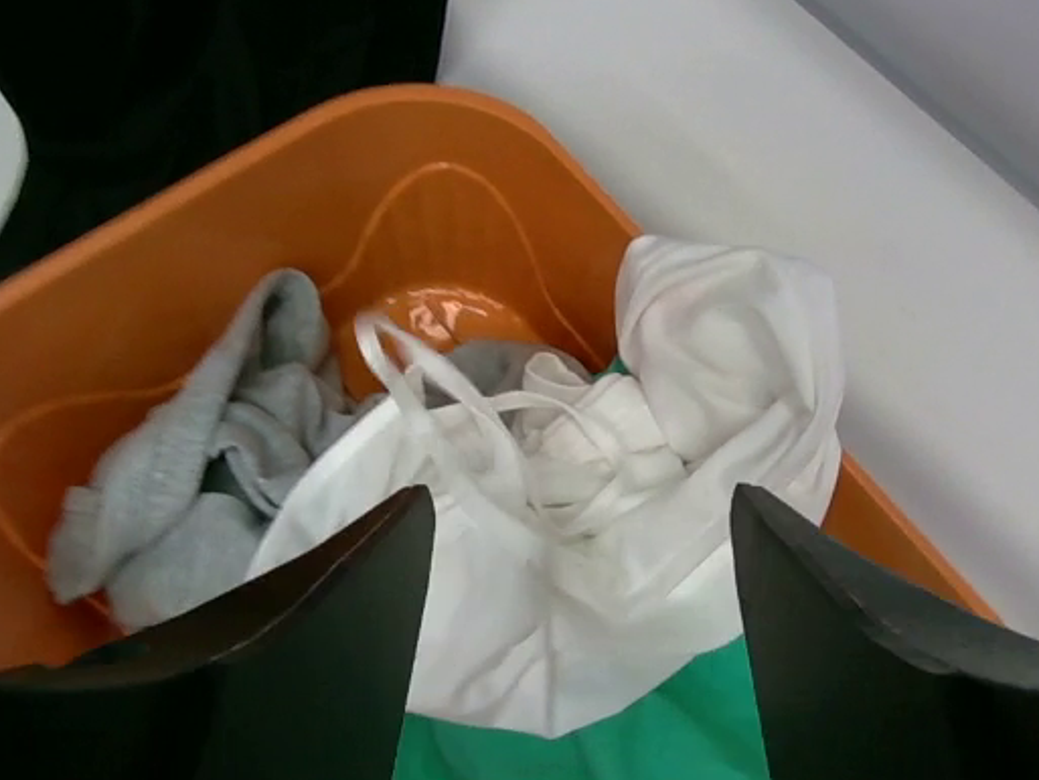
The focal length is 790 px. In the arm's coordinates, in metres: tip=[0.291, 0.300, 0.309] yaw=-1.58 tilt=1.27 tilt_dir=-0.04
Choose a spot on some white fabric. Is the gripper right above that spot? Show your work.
White fabric: pixel (580, 572)
Where the gripper would land: (541, 607)
Offset right in the picture ≈ 0.015 m
Offset up in the picture ≈ 0.015 m
Picture right, in the arm's axes = (cos(yaw), sin(yaw)) = (cos(-1.58), sin(-1.58)) = (-0.009, -1.000)
Picture up, in the arm's axes = (-sin(yaw), cos(yaw)) = (1.000, -0.009)
Move = offset right × picture right + offset up × picture up = 0.015 × (-0.009, -1.000) + 0.015 × (1.000, -0.009) = (0.015, -0.015) m
Target = tip + move = (0.291, 0.300) + (0.015, -0.015) = (0.306, 0.285) m
Length of the move = √(0.015² + (-0.015)²) = 0.021 m
Lined up (within 0.02 m)? 0.021 ≥ 0.02, so no
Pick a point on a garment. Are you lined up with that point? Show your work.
Garment: pixel (144, 45)
Where the gripper would land: (541, 607)
Offset right in the picture ≈ -0.222 m
Offset up in the picture ≈ 0.312 m
Picture right, in the arm's axes = (cos(yaw), sin(yaw)) = (cos(-1.58), sin(-1.58)) = (-0.009, -1.000)
Picture up, in the arm's axes = (-sin(yaw), cos(yaw)) = (1.000, -0.009)
Move = offset right × picture right + offset up × picture up = -0.222 × (-0.009, -1.000) + 0.312 × (1.000, -0.009) = (0.314, 0.219) m
Target = tip + move = (0.291, 0.300) + (0.314, 0.219) = (0.605, 0.519) m
Length of the move = √(0.314² + 0.219²) = 0.383 m
Lined up (within 0.02 m)? 0.383 ≥ 0.02, so no
